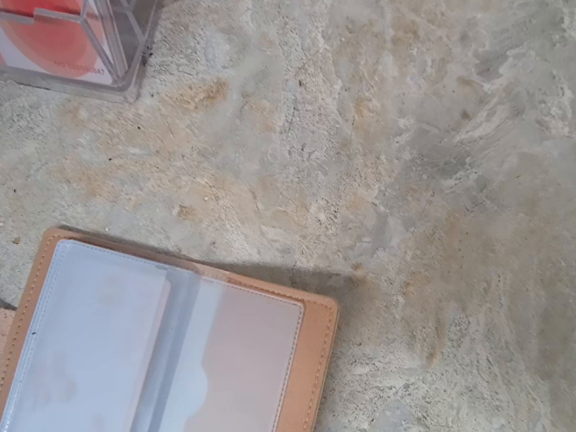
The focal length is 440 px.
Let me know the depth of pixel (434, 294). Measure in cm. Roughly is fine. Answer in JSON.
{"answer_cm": 21}
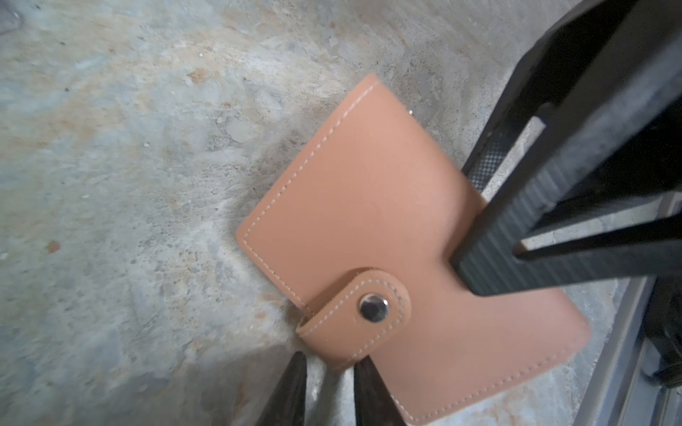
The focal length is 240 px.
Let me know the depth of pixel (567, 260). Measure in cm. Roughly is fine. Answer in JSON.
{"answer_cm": 7}
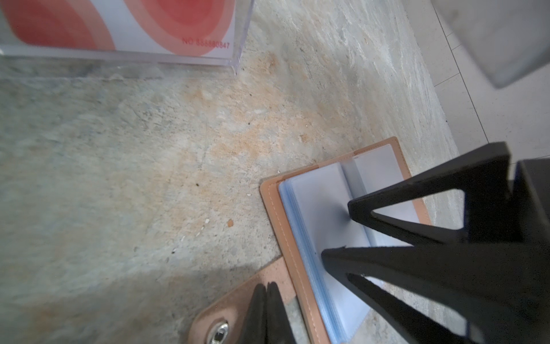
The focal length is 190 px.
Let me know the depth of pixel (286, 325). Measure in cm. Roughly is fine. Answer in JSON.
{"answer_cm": 7}
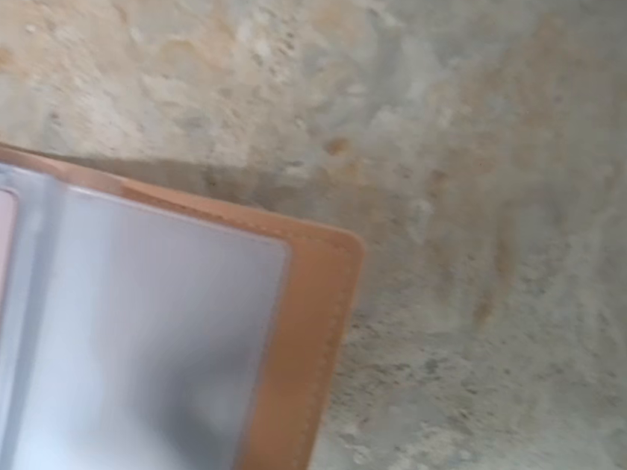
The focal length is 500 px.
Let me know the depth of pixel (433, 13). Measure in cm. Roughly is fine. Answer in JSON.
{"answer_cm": 14}
